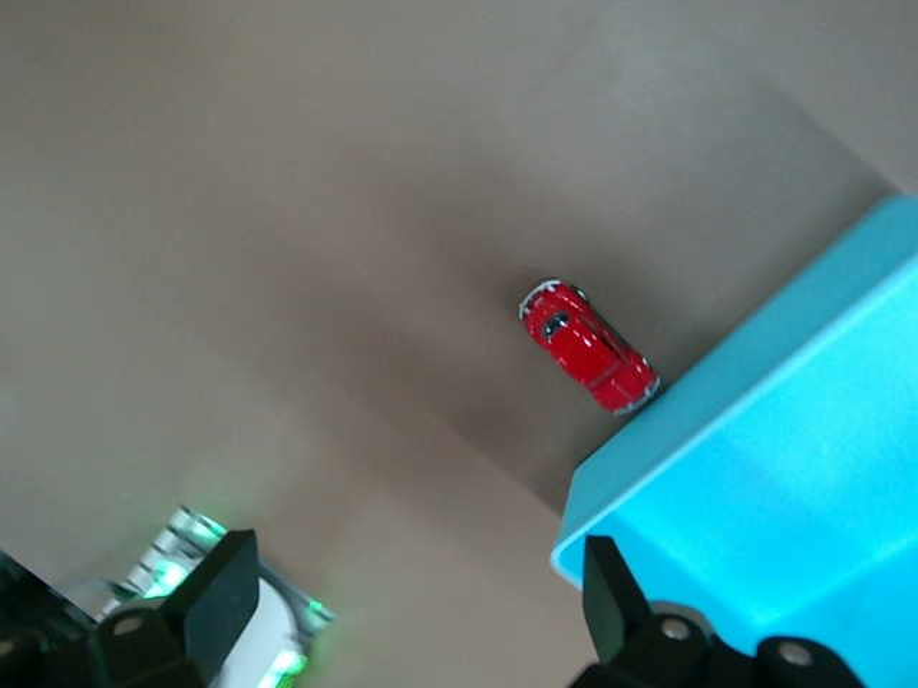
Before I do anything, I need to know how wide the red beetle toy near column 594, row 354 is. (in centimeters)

4.5 cm

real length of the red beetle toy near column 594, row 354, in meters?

0.114 m

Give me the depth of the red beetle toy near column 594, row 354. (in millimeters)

387 mm

